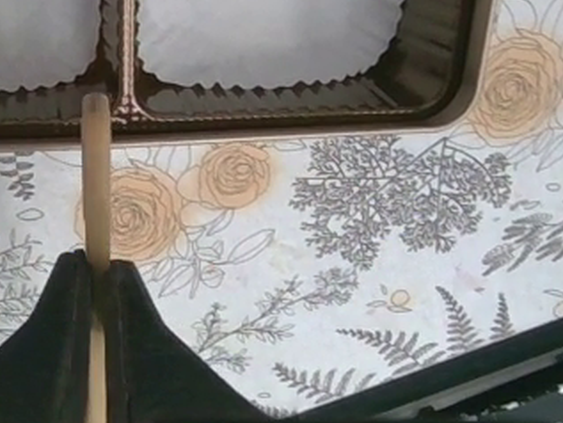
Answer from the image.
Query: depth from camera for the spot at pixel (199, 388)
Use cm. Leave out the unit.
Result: 8.5
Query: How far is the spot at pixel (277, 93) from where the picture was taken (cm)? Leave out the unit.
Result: 23.5
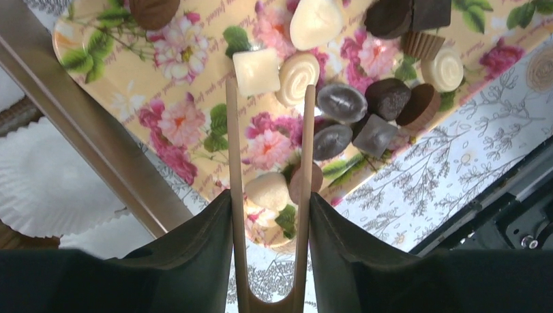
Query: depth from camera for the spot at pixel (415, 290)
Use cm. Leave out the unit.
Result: 4.1
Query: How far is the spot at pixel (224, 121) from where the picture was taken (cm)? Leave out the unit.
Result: 21.1
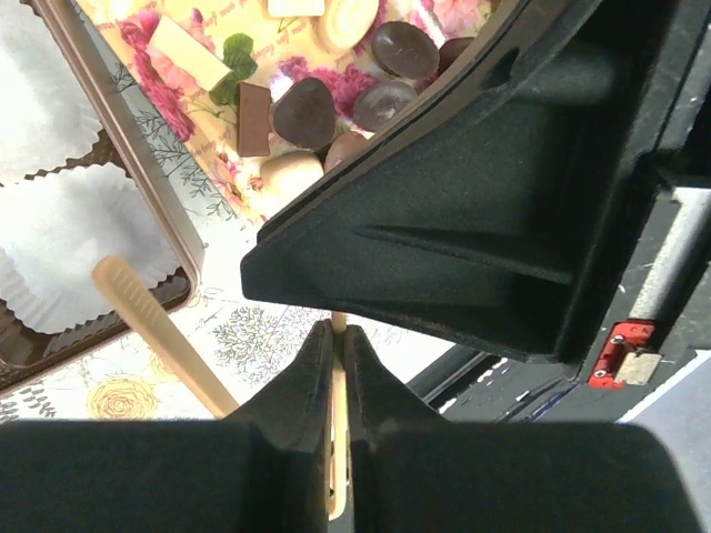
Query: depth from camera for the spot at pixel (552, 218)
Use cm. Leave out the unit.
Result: 10.9
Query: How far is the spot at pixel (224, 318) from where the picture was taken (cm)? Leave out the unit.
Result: 28.4
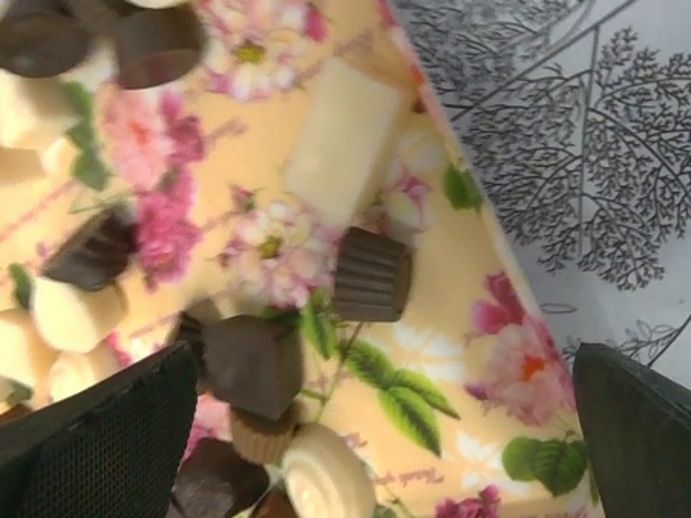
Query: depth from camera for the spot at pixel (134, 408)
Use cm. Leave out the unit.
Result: 11.2
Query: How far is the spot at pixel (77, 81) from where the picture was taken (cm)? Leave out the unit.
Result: 22.5
